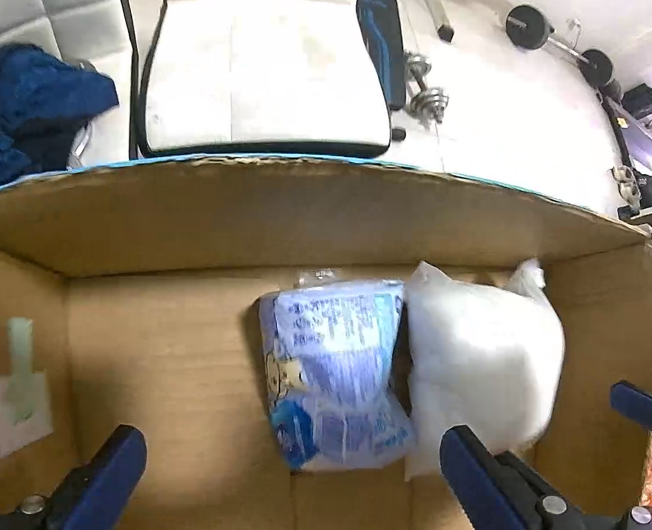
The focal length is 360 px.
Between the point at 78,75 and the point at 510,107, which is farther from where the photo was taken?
the point at 510,107

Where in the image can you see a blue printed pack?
(333, 375)

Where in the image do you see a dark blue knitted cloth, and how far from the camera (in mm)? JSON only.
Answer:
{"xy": [36, 105], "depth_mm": 423}

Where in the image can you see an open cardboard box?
(183, 228)

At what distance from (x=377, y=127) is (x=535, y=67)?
5.817ft

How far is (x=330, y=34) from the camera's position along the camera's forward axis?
68.7cm

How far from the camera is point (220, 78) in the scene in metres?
0.595

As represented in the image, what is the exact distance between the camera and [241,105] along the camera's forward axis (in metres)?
0.597

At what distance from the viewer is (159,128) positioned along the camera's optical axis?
55.5 cm

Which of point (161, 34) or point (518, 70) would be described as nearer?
point (161, 34)

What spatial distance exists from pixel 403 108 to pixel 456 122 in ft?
0.767

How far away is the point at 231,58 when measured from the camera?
24.02 inches

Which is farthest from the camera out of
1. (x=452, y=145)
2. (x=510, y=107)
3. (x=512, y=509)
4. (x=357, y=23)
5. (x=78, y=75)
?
(x=510, y=107)

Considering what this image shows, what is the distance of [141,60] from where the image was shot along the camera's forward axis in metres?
0.579

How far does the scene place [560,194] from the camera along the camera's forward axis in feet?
4.697

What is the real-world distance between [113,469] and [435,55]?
169.6 centimetres

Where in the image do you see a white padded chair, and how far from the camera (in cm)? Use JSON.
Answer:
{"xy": [266, 75], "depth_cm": 62.0}

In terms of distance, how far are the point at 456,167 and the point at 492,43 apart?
1015 millimetres

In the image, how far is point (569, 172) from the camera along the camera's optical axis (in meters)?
1.500

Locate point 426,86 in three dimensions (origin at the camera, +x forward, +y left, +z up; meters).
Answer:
(1.166, -0.370, 0.653)

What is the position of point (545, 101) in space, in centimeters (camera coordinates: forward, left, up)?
(156.9, -120.6, 93.8)
